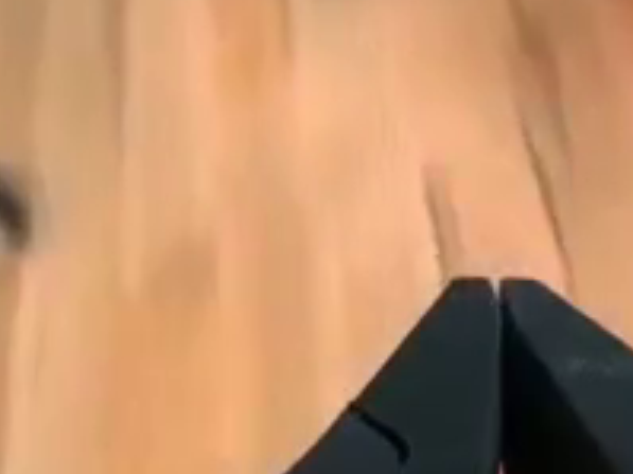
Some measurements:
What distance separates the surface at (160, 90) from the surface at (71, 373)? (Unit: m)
My estimate is 0.144 m.
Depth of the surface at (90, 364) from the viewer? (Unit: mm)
418 mm.
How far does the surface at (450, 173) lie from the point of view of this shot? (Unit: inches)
Its depth is about 16.0 in.
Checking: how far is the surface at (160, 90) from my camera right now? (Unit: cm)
I'd estimate 49.2 cm.
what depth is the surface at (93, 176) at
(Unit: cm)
I'd say 47.5 cm.
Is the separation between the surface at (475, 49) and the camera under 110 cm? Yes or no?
Yes
